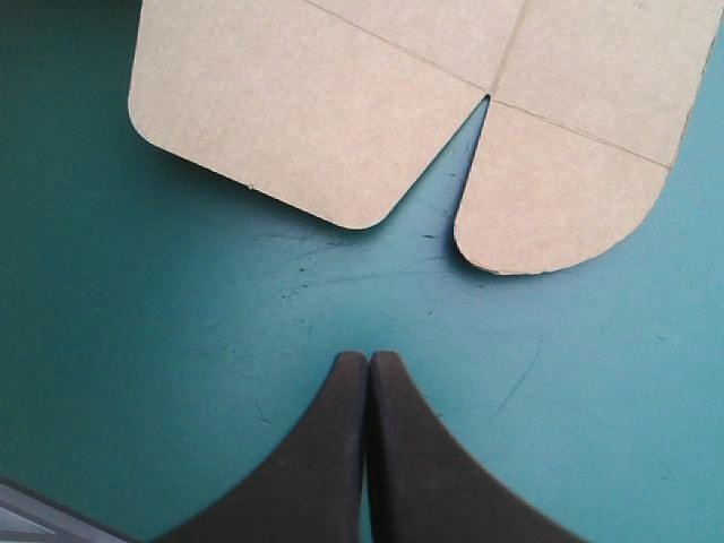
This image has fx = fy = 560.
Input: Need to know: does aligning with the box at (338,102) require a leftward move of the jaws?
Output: yep
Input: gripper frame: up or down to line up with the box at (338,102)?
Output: up
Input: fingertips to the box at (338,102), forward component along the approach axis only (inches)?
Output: 7.2 in
